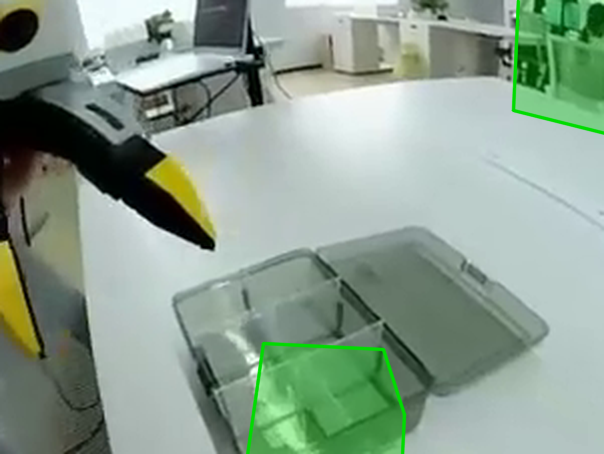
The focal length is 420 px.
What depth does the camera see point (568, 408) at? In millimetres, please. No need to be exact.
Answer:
Maybe 240mm.
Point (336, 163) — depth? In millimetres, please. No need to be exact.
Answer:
Looks like 613mm.
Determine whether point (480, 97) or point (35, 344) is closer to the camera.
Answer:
Point (35, 344) sits closer.
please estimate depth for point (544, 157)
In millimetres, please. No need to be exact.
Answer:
Approximately 632mm.
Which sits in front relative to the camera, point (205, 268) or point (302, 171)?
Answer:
Point (205, 268).
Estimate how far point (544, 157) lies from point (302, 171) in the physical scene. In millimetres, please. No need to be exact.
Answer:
Around 413mm, point to point.
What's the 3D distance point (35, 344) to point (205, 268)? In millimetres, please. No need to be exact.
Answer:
Just about 289mm.
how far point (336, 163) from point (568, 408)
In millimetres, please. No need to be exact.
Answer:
Roughly 452mm in a straight line.
